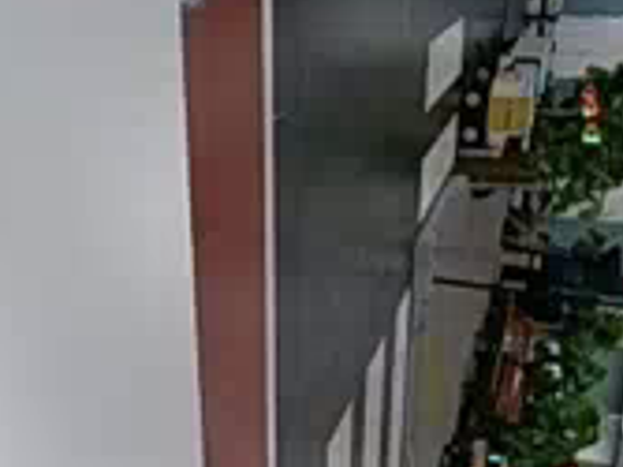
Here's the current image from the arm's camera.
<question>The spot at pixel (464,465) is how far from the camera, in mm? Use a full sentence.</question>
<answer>From where the picture was taken, the spot at pixel (464,465) is about 9856 mm away.</answer>
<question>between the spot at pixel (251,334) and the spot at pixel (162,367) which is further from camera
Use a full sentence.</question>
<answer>Of the spot at pixel (251,334) and the spot at pixel (162,367), the one with the larger depth is the spot at pixel (251,334).</answer>
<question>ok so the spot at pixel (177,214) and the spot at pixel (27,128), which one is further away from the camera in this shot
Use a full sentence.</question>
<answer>Between the spot at pixel (177,214) and the spot at pixel (27,128), the greater distance from the camera belongs to the spot at pixel (177,214).</answer>
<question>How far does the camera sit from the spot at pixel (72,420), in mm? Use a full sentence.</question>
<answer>The camera sees the spot at pixel (72,420) at a depth of 507 mm.</answer>
